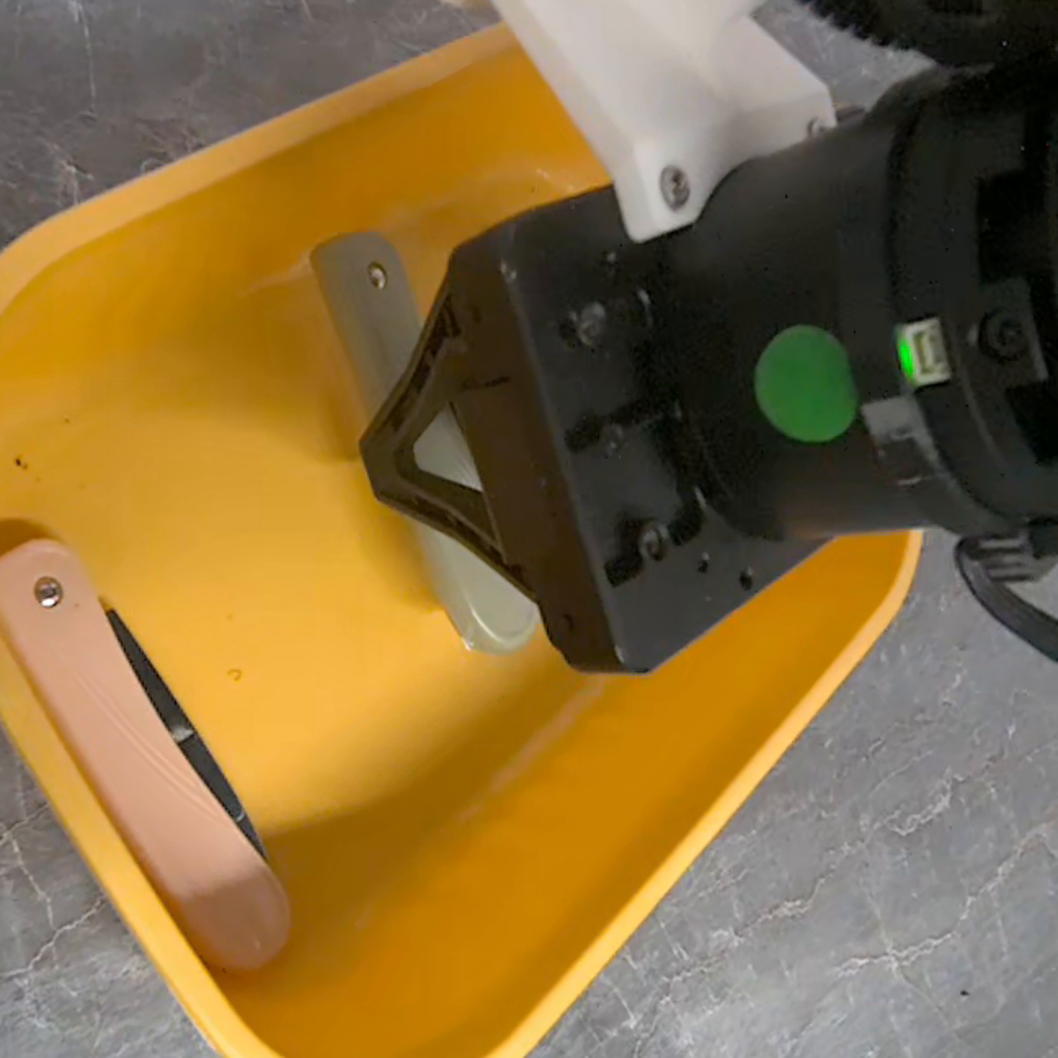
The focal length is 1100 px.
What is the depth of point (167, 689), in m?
0.24
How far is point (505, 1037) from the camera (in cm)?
20.7
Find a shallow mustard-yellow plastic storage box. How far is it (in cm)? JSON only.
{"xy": [482, 804], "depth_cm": 28.2}
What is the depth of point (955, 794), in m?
0.41
